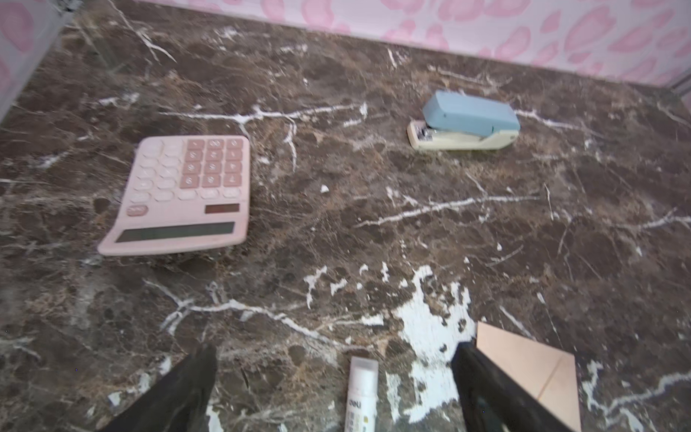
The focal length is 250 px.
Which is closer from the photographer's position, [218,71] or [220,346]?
[220,346]

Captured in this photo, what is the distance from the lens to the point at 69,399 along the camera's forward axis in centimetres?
19.1

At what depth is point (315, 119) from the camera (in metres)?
0.35

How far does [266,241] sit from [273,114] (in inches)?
6.67

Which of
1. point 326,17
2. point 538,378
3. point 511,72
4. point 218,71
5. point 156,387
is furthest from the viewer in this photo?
point 511,72

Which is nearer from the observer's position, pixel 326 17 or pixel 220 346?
pixel 220 346

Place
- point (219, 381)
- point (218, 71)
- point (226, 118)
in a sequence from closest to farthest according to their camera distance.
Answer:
point (219, 381), point (226, 118), point (218, 71)

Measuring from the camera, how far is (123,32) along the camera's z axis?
34.1 cm

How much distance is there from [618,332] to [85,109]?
0.69 metres

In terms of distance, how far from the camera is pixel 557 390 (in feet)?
0.89

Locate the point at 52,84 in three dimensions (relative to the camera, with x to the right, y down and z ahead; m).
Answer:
(-0.365, -0.154, 0.290)

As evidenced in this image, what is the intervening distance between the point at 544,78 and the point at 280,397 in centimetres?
64.1

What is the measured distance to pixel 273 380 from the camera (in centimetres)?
22.5

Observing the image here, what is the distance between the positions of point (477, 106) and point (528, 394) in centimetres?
33.4

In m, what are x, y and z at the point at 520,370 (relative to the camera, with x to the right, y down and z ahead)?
(0.180, 0.149, 0.269)

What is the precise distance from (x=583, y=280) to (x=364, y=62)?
421mm

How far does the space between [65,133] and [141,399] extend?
36.4 cm

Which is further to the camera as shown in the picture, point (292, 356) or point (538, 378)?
point (538, 378)

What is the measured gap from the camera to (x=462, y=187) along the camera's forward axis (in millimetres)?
350

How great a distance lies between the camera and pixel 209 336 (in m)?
0.23

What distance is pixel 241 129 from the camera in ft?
1.04

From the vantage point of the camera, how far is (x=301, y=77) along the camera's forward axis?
1.219ft

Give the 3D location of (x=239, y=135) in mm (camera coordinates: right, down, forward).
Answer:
(-137, -97, 314)
